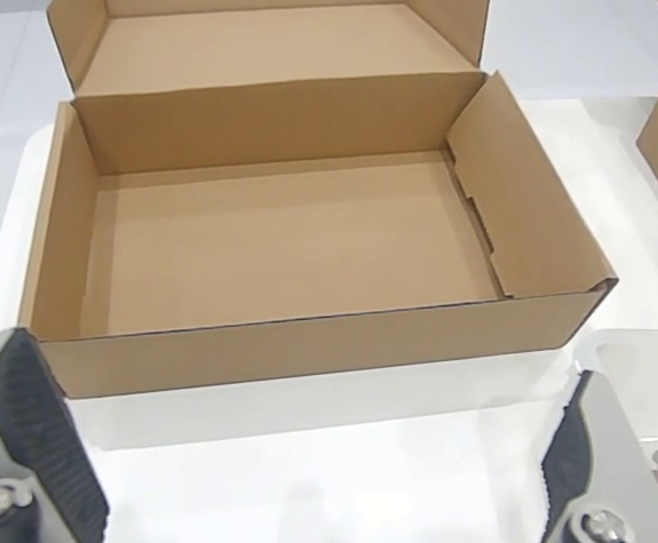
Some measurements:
the spot at x=486, y=220 distance from the spot at x=298, y=308 (millimeters)	154
the spot at x=354, y=335 → the spot at x=456, y=298 length (millimeters)	109
the spot at x=69, y=329 z distance from camera (millimeters)	314
the spot at x=580, y=45 range from camera (millimeters)	1735
closer one (the spot at x=354, y=335, the spot at x=456, y=298)	spot at x=354, y=335
point-to-point distance the spot at x=69, y=329–the spot at x=476, y=372 (millimeters)	250
camera depth of the spot at x=298, y=308 (millimeters)	365
